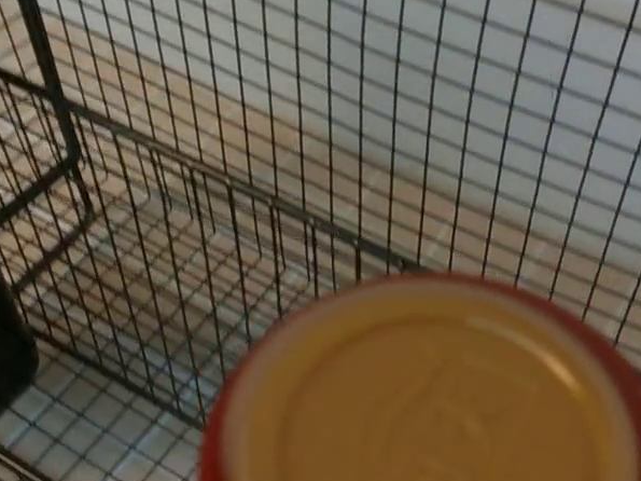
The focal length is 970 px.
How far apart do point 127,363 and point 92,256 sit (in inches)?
2.83

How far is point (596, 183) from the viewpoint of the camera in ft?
1.548

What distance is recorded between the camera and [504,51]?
0.449 metres

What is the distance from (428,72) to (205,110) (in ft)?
0.536

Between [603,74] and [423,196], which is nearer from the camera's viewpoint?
[603,74]

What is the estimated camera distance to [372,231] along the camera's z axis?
53.1cm

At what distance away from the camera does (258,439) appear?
0.074 meters

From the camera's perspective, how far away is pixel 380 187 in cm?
55.4

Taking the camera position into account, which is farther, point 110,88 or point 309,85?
point 110,88

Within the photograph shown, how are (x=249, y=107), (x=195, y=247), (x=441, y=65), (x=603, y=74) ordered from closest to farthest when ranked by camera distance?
1. (x=603, y=74)
2. (x=441, y=65)
3. (x=195, y=247)
4. (x=249, y=107)

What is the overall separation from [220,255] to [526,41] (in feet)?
0.633

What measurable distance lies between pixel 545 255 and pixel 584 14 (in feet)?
0.483

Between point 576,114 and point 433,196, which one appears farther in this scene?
point 433,196

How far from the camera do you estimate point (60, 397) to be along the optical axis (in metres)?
0.463

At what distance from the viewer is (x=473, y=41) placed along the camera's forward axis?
1.491 ft

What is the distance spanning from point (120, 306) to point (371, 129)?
168 millimetres

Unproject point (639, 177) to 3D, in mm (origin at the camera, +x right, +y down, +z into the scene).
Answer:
(150, -30, 453)

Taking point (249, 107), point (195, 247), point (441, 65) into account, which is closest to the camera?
point (441, 65)

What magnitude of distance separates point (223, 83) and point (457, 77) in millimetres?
174

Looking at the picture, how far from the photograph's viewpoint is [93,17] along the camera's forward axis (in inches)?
24.83

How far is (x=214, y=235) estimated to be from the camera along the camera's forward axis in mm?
527

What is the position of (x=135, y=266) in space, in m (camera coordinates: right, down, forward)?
(-0.096, 0.014, 0.515)

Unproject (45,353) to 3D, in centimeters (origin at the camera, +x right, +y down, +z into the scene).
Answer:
(-13.2, 5.5, 48.2)
